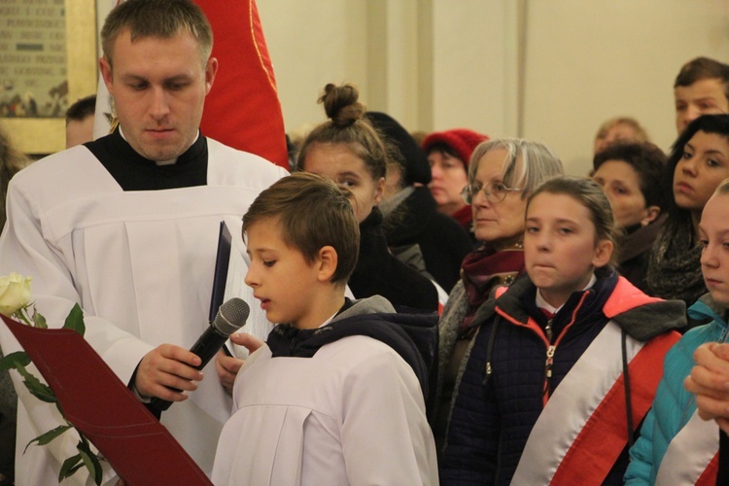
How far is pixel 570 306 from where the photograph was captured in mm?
5675

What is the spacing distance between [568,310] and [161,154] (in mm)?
1286

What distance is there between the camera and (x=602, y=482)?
5459 millimetres

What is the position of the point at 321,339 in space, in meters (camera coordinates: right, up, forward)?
(-0.10, -0.22, 4.47)

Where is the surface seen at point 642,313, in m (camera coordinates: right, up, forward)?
(0.80, -0.20, 5.57)

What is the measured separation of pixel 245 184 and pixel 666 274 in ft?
5.97

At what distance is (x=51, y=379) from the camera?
12.9 ft

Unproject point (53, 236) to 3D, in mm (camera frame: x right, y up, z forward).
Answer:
(-835, 17, 5195)

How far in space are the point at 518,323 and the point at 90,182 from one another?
1.35m

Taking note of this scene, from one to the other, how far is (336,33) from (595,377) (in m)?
8.48

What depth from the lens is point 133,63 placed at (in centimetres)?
513

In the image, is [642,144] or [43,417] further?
[642,144]

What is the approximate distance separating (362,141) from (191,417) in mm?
2014

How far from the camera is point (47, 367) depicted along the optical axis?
152 inches

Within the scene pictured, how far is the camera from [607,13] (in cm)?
1448

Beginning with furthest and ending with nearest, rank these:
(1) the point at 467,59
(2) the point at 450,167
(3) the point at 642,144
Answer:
(1) the point at 467,59
(2) the point at 450,167
(3) the point at 642,144

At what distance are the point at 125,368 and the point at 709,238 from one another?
1.47m

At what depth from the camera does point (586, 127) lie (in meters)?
14.5

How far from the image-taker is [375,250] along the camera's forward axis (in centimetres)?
677

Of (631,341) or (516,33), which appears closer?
(631,341)

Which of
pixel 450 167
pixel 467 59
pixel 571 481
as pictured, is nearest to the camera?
pixel 571 481

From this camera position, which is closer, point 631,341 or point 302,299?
point 302,299

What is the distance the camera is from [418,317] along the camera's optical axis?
15.5 feet
